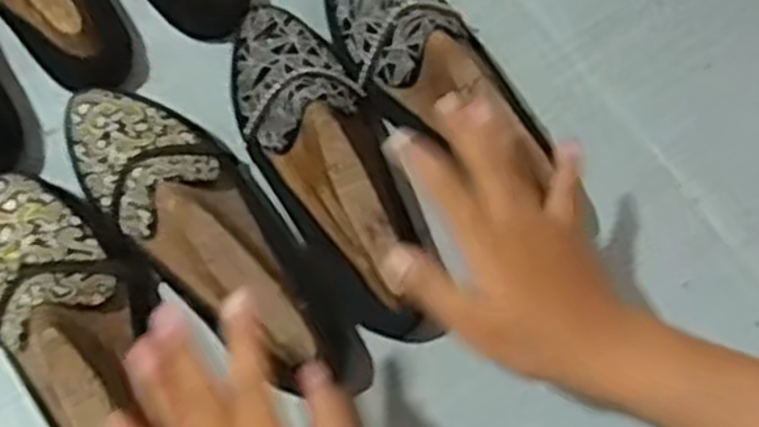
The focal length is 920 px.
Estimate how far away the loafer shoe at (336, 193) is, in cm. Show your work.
Opposite edges: (242, 21), (442, 334)
Real size across the line of sight ≈ 23.3 cm
Apparent size = √((442 - 242)² + (334 - 21)²) = 371 px
Distance from the camera = focal length · real size / apparent size = 920 · 23.3 / 371 = 57.8 cm
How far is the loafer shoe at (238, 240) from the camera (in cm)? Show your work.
Opposite edges: (80, 92), (360, 393)
Real size across the line of sight ≈ 24.7 cm
Apparent size = √((360 - 80)² + (393 - 92)²) = 411 px
Distance from the camera = focal length · real size / apparent size = 920 · 24.7 / 411 = 55.3 cm
